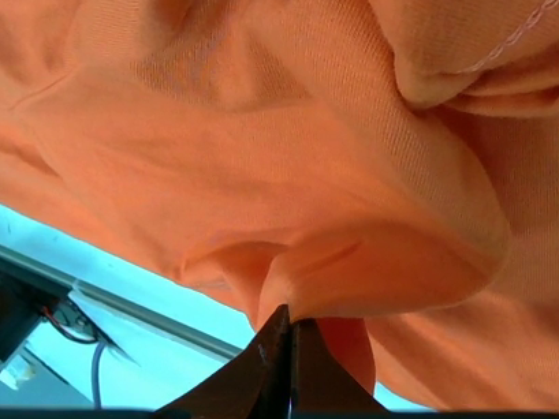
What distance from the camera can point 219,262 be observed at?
0.626 ft

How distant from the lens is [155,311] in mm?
366

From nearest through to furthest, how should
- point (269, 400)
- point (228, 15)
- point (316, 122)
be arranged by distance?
point (269, 400)
point (228, 15)
point (316, 122)

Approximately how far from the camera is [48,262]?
0.419 m

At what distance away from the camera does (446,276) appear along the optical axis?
127 mm

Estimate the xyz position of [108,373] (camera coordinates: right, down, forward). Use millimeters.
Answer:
(-194, 187, 612)

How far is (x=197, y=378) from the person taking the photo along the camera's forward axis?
0.413 metres

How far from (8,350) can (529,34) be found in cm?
50.1

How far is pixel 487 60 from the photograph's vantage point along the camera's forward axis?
0.248ft

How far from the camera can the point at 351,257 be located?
142 mm

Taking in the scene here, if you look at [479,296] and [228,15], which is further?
[479,296]

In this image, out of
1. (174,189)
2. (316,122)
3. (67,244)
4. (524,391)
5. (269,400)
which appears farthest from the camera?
(67,244)

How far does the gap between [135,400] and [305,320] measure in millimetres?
572

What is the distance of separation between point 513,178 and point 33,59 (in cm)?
14.0

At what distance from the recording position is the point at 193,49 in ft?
0.376

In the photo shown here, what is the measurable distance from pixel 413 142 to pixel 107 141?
116 mm

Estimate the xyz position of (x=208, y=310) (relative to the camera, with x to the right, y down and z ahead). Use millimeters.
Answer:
(-41, 59, 309)

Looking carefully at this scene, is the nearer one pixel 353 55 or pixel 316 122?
pixel 353 55

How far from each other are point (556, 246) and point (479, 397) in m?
0.079

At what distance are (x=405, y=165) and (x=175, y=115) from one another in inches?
3.16

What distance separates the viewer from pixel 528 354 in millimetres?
149

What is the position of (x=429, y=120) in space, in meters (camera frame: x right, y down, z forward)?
(0.028, -0.016, 0.098)

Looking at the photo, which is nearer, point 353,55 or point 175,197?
point 353,55
